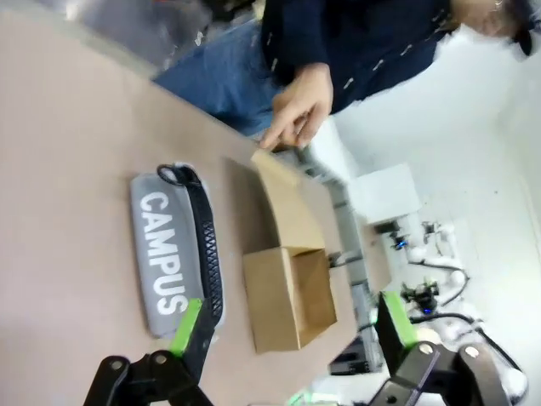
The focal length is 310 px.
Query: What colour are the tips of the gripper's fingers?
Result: The gripper's fingertips are bright green.
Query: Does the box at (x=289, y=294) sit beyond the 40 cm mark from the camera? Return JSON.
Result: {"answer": true}
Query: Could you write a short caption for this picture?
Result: A robot gripper reaches over a table with a pencil case and a small carton while a person points nearby.
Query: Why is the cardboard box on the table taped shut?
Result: It isn't taped shut; the cardboard box is standing open with its lid flap raised.
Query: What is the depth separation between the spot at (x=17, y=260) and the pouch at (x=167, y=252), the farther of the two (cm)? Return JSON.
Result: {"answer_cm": 13.7}
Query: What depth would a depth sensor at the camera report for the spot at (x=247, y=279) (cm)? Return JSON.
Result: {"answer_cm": 56.1}
